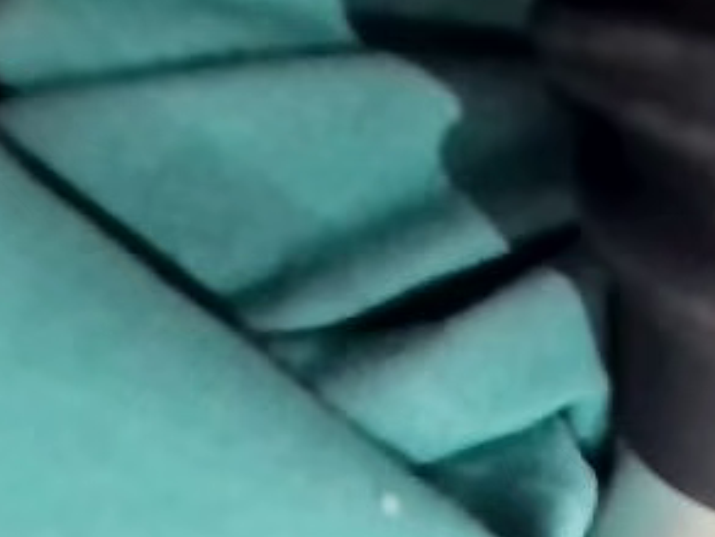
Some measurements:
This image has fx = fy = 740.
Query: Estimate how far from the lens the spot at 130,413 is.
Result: approx. 0.065 metres
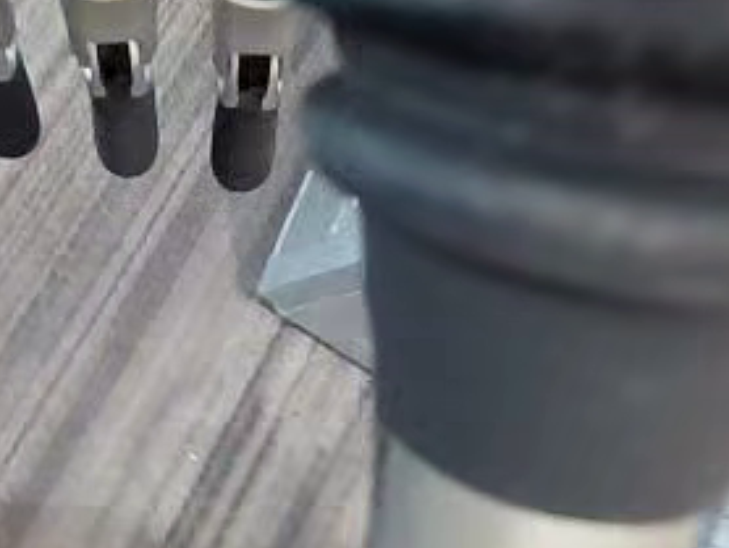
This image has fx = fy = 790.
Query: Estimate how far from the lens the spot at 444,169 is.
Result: approx. 0.079 metres
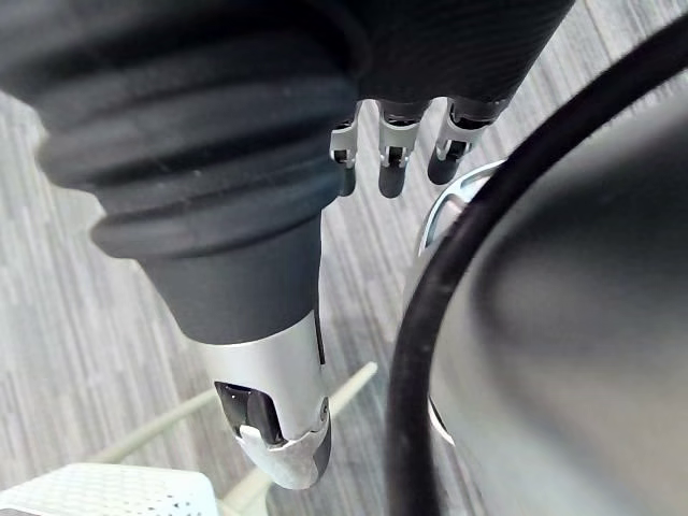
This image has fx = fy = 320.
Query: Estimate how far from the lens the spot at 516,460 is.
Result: approx. 0.090 metres
